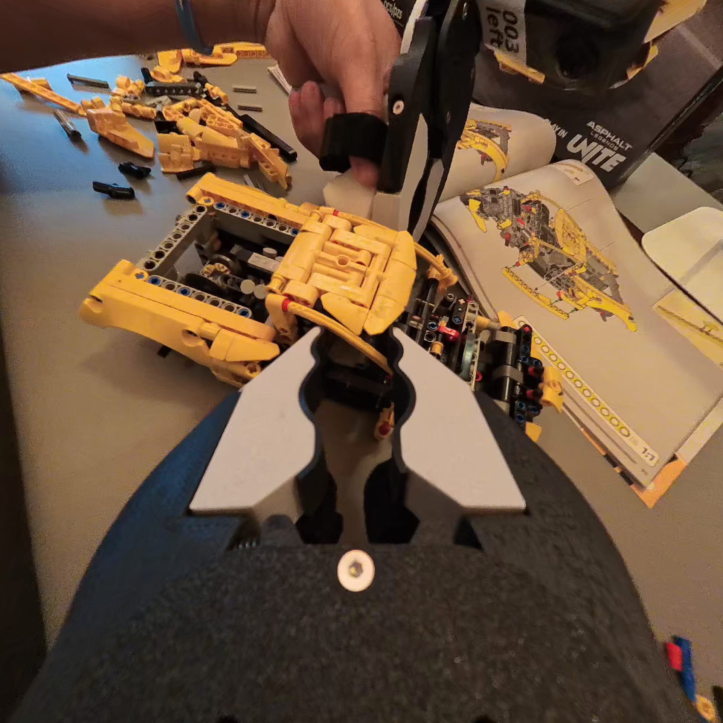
Estimate the depth separation of point (128, 324) relative to point (409, 400). I need it in mm.
Answer:
56 millimetres
Is the distance from the camera to point (700, 693) smaller than the distance from the camera to point (4, 561)? True or false?
Answer:
False
is point (362, 185) behind point (636, 388) depth-wise
True or false?
Answer:
False
Estimate the distance from the camera to point (243, 641). I need it in mm.
Answer:
42 millimetres
Please determine how far apart point (362, 185) and point (409, 400) are. I need it in mm.
Answer:
149 millimetres
